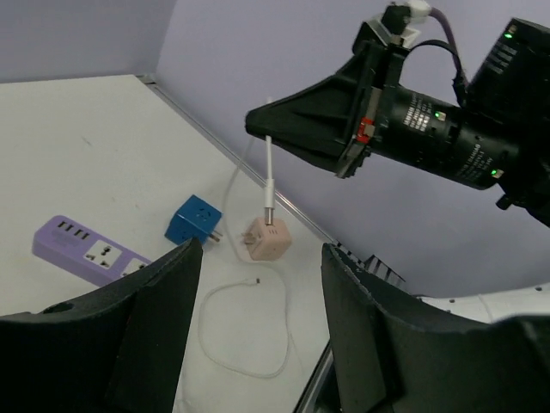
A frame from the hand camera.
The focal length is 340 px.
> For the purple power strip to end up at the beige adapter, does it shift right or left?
right
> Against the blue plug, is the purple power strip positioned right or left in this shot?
left
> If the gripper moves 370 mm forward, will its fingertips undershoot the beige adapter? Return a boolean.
false
